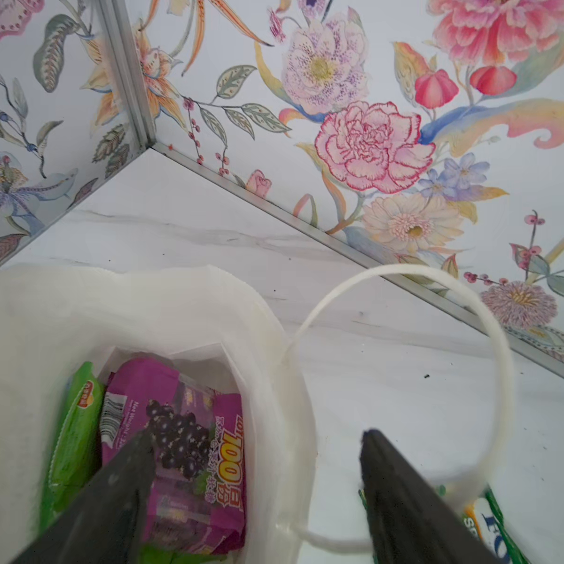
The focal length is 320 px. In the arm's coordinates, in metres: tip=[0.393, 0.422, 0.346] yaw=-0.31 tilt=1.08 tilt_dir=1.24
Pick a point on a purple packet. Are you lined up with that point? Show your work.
Purple packet: pixel (187, 440)
Where the gripper would land if lowered vertically: (244, 490)
Error right in the picture: about -0.056 m
Error up in the picture: about 0.036 m
Picture right, in the arm's axes = (cos(yaw), sin(yaw)) = (cos(-0.31), sin(-0.31)) = (0.952, -0.305)
Picture up, in the arm's axes = (-sin(yaw), cos(yaw)) = (0.305, 0.952)
Move = error right * picture right + error up * picture up = -0.056 * (0.952, -0.305) + 0.036 * (0.305, 0.952) = (-0.042, 0.051) m
New position = tip + move = (0.393, 0.422) + (-0.042, 0.051) = (0.351, 0.473) m
Distance to move = sqrt((-0.042)^2 + 0.051^2) = 0.066 m
Lined up (within 0.02 m)? 0.066 >= 0.02, so no
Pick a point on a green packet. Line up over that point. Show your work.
Green packet: pixel (72, 440)
Where the gripper would land if lowered vertically: (244, 490)
Error right in the picture: about -0.137 m
Error up in the picture: about 0.027 m
Picture right, in the arm's axes = (cos(yaw), sin(yaw)) = (cos(-0.31), sin(-0.31)) = (0.952, -0.305)
Picture up, in the arm's axes = (-sin(yaw), cos(yaw)) = (0.305, 0.952)
Move = error right * picture right + error up * picture up = -0.137 * (0.952, -0.305) + 0.027 * (0.305, 0.952) = (-0.122, 0.067) m
New position = tip + move = (0.393, 0.422) + (-0.122, 0.067) = (0.271, 0.489) m
Distance to move = sqrt((-0.122)^2 + 0.067^2) = 0.139 m
Lined up to begin with (within 0.02 m)? 0.139 >= 0.02, so no
